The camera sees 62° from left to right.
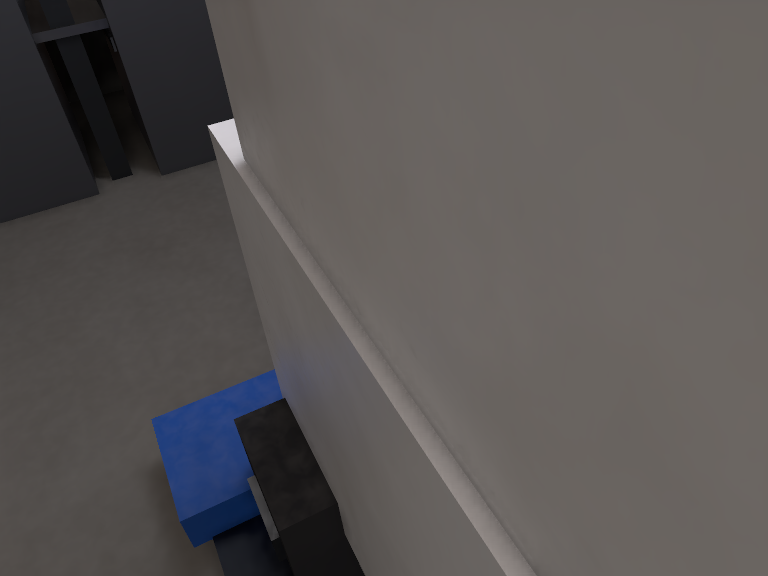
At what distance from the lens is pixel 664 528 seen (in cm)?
31.0

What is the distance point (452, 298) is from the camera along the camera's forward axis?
1.471 feet

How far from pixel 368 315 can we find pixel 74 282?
2.259 metres

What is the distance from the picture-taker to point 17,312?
244.8cm

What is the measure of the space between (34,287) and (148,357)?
0.719 m

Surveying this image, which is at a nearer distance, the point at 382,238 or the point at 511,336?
the point at 511,336

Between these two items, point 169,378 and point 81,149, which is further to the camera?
point 81,149

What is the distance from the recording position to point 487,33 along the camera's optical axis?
29.9cm

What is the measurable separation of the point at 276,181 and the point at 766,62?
71.7cm

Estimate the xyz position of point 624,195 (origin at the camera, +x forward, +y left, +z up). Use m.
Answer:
(0.254, -0.096, 0.037)

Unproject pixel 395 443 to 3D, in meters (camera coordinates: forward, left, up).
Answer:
(0.671, -0.012, -0.164)

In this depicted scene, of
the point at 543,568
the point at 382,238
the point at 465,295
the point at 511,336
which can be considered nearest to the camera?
the point at 511,336

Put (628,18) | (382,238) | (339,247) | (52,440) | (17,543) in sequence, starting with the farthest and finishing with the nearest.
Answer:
1. (52,440)
2. (17,543)
3. (339,247)
4. (382,238)
5. (628,18)

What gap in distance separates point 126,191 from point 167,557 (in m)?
1.949

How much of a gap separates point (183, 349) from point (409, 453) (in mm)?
1758

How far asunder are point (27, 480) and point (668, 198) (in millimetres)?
2087

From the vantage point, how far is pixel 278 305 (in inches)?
43.16

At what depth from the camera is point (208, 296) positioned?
2437mm

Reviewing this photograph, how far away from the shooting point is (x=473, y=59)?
31.8 centimetres

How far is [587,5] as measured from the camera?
0.775ft

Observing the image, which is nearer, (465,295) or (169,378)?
(465,295)

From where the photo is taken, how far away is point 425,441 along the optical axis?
58.8cm

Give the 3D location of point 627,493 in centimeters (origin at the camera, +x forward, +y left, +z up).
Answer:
(33.0, -12.6, -10.6)
